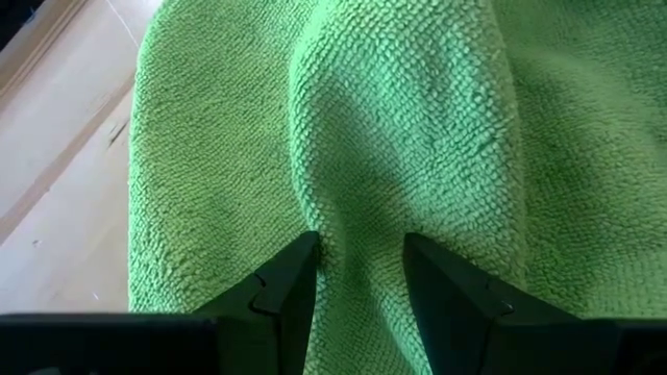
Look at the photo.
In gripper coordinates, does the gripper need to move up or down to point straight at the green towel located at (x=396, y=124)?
up
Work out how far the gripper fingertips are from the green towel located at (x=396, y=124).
roughly 0.042 metres
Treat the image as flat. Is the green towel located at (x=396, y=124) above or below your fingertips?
above
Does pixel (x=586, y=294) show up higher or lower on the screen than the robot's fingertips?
lower
